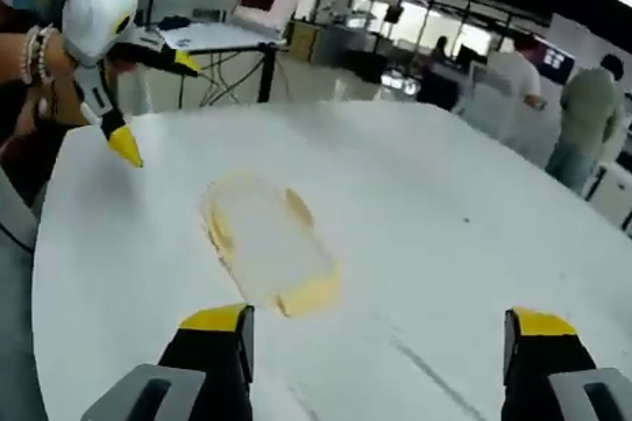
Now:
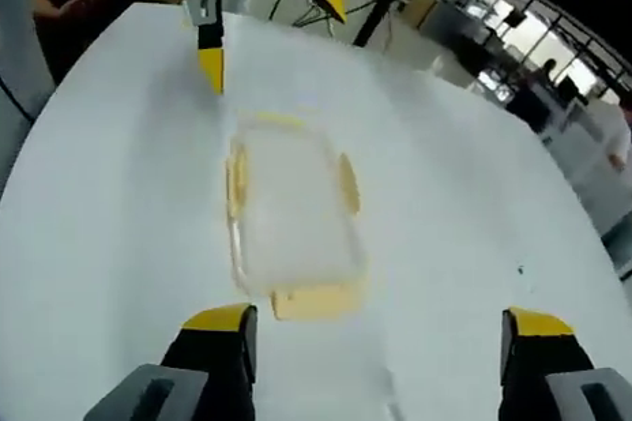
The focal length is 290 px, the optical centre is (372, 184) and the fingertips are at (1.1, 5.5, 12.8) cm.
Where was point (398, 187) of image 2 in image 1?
[341, 199]
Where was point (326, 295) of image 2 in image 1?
[316, 290]
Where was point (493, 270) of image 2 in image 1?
[452, 236]
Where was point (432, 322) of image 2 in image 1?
[412, 288]
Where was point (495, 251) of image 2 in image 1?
[446, 221]
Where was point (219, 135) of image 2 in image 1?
[187, 208]
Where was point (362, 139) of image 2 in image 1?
[298, 174]
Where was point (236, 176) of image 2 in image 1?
[218, 231]
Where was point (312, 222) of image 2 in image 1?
[284, 245]
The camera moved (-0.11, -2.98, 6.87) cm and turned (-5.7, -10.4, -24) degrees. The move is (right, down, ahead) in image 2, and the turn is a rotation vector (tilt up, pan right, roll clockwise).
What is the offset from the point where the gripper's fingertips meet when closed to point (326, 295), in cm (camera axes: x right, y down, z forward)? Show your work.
Same point in image 1: (316, 290)
Lens distortion: small
Without the rotation = (316, 290) rotated by (5.7, 10.4, 24) degrees = (338, 237)
Disparity in y = 237 - 295 = -58 px
Pixels from centre = 237 - 184 = 53 px
Depth = (focal length * move down - pixels from centre * move ahead) / disparity = (290 * (-2.98) - 53 * 6.87) / (-58) = (-864.2 - 364.11) / (-58) = -1228.31 / (-58) = 21.2 cm
Right of the camera ~ -3.6 cm
Down from the camera ~ 8.7 cm
From the fingertips = (right, down, depth) - fingertips = (-3.6, 8.7, 21.2) - (1.1, 5.5, 12.8) = (-4.7, 3.2, 8.4) cm
Between the fingers? no
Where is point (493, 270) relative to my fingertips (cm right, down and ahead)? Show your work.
Same point in image 1: (452, 236)
Lens distortion: too large to triangulate
Depth ~ 32.1 cm
Right of the camera ~ 14.9 cm
Down from the camera ~ 10.5 cm
From the fingertips = (right, down, depth) - fingertips = (14.9, 10.5, 32.1) - (1.1, 5.5, 12.8) = (13.8, 5.0, 19.3) cm
Between the fingers? no
